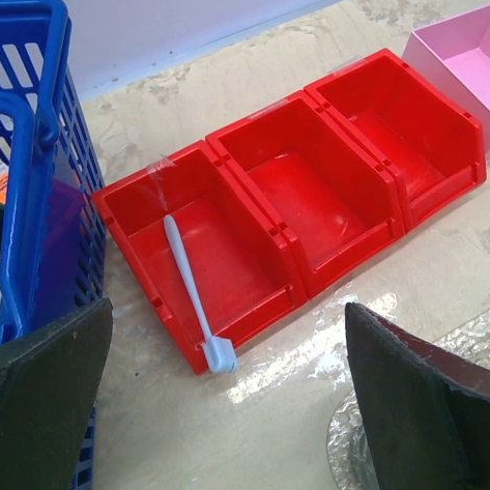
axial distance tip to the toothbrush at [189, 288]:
13.3 cm
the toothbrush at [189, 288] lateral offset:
Left 4.5 cm
